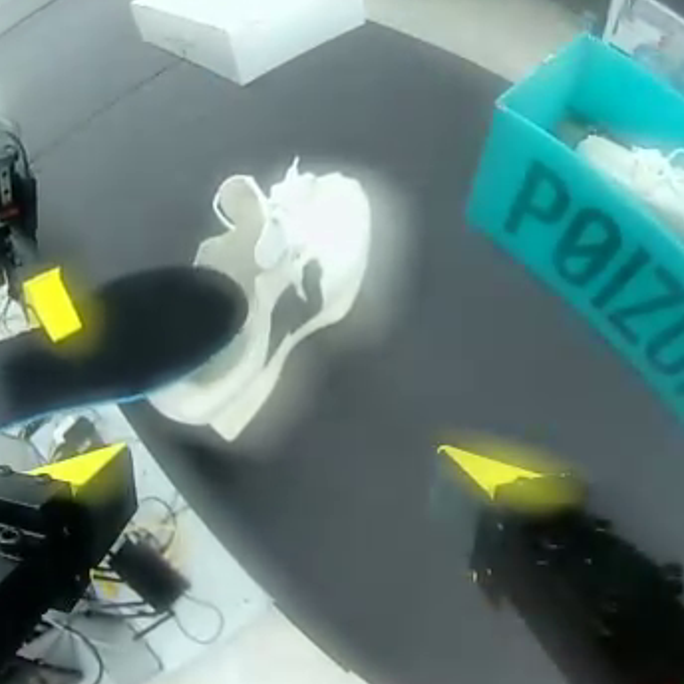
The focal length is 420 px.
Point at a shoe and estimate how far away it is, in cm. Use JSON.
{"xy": [295, 241], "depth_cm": 33.4}
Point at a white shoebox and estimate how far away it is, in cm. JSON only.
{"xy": [243, 16], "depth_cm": 52.9}
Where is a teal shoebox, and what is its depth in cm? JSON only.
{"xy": [525, 191], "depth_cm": 33.2}
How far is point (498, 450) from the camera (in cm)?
32.1
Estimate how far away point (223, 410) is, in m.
0.33
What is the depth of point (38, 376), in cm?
20.7
